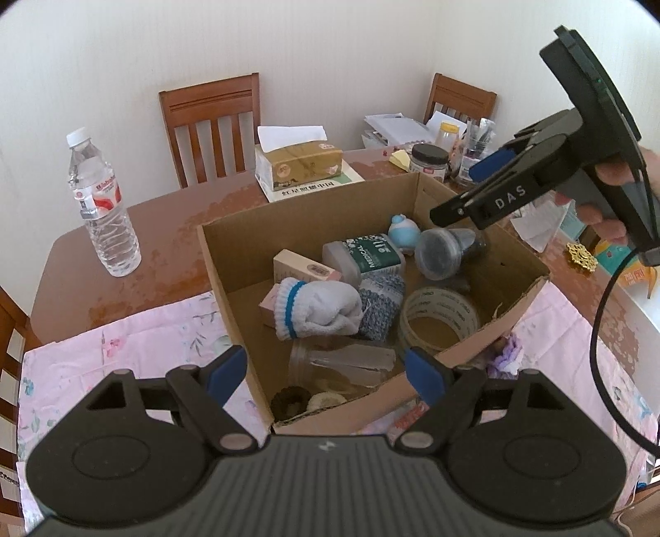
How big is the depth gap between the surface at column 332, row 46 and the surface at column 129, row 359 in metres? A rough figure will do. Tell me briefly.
Roughly 0.75m farther from the camera.
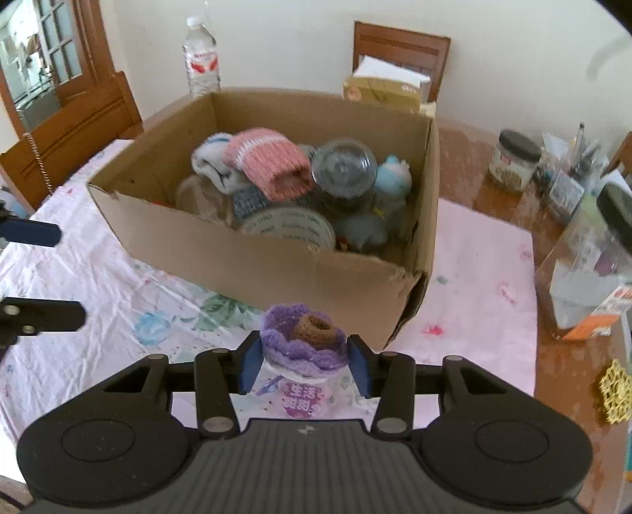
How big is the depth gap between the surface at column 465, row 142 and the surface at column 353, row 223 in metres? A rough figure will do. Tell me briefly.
Roughly 0.20m farther from the camera.
